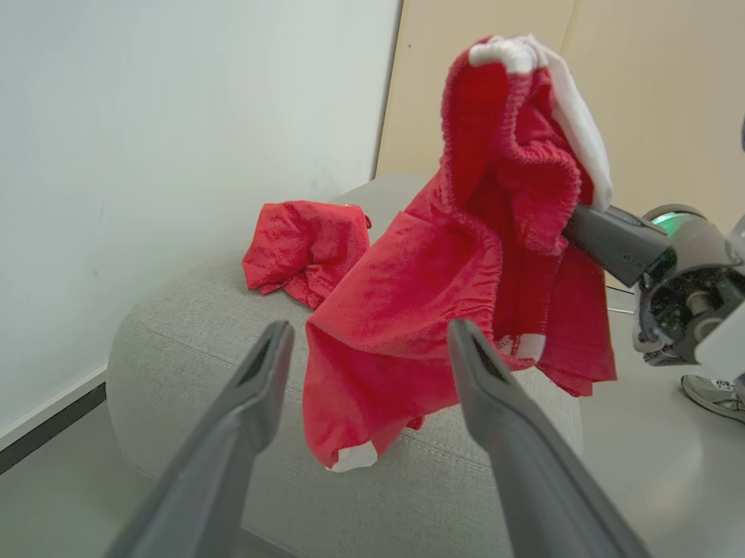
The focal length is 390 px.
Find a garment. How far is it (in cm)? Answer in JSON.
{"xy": [310, 239], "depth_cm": 45.4}
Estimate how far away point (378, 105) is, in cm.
147.6
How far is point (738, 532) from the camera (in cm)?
68.1
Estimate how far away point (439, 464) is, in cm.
35.1
